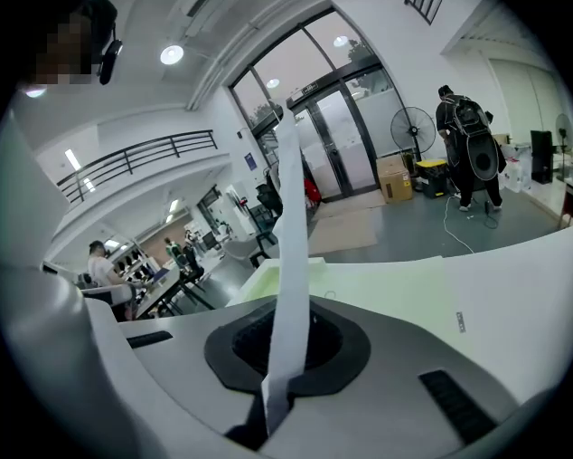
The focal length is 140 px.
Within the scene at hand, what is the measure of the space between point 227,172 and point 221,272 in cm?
317.2

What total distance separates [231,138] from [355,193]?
3721 mm

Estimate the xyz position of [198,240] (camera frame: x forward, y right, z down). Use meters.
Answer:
(5.480, -3.890, 0.485)

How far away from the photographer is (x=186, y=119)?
2.973 meters

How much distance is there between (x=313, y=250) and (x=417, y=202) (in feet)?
5.896

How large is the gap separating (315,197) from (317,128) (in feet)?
5.247

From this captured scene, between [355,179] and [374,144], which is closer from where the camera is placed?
[374,144]

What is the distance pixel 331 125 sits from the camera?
7.906ft

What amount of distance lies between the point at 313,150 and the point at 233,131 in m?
2.338

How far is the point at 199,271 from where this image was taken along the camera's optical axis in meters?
2.937

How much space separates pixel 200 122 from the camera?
10.897 feet

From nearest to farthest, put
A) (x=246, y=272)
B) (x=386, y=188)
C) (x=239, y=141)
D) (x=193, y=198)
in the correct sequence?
(x=386, y=188) → (x=246, y=272) → (x=239, y=141) → (x=193, y=198)

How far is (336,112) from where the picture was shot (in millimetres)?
2210

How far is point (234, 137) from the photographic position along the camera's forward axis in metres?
3.330

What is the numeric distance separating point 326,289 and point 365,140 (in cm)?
312.9

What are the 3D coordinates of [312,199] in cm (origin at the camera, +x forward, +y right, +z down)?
(308.2, 59.5, -69.2)

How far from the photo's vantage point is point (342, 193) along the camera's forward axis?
3.100 metres

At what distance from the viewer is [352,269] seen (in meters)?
0.347

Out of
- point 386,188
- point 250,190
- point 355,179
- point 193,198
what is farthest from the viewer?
point 193,198

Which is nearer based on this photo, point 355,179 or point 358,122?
point 358,122

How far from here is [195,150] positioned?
3.212 meters

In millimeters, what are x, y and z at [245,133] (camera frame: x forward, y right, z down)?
(3139, -1120, -2551)

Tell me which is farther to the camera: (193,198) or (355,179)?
(193,198)
